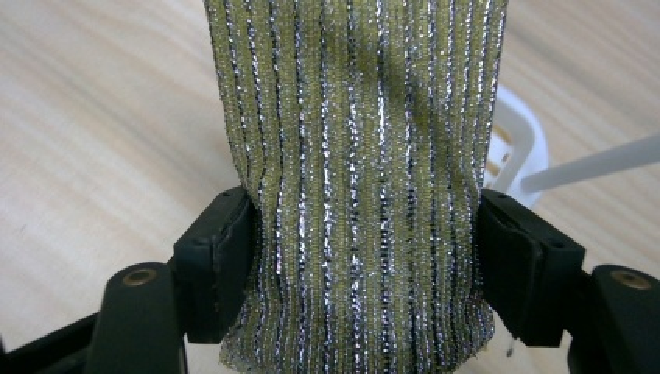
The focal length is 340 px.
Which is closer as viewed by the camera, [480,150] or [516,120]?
[480,150]

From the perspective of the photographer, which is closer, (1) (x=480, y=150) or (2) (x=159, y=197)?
(1) (x=480, y=150)

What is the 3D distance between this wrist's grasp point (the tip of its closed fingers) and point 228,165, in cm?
7.9

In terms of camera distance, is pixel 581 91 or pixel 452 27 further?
pixel 581 91

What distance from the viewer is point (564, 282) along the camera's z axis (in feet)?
0.22

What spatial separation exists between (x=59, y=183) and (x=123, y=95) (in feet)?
0.16

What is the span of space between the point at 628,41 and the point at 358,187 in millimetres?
226

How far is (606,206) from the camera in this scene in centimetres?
18.1

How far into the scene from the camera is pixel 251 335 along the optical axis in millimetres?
84

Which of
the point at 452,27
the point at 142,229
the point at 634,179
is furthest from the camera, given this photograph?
the point at 634,179

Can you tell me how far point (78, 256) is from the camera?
0.15m

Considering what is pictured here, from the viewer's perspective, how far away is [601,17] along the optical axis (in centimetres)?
20.0

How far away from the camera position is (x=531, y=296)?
6.8 centimetres

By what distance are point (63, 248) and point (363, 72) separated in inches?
6.17

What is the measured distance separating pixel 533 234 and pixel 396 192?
0.096 ft

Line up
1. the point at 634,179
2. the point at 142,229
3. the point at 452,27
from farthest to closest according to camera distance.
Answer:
the point at 634,179
the point at 142,229
the point at 452,27

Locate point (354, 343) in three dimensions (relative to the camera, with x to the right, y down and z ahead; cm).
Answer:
(0.6, 3.7, 8.0)

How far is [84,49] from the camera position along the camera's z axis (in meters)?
0.17

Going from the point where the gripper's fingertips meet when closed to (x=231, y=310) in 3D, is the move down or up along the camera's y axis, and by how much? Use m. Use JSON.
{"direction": "down", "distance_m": 0.021}

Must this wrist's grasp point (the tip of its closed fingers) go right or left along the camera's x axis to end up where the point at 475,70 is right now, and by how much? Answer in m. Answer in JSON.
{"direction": "right", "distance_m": 0.024}

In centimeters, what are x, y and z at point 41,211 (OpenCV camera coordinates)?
(-13.0, 1.1, 15.2)

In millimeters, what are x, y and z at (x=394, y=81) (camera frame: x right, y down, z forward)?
(14, -22, 72)

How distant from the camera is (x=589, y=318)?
0.06 m

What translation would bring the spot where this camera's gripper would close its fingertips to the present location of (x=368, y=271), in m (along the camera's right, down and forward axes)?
(0.000, 0.013, -0.033)

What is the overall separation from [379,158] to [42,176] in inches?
6.43

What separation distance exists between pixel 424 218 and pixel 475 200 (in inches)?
0.59

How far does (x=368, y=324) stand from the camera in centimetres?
8.0
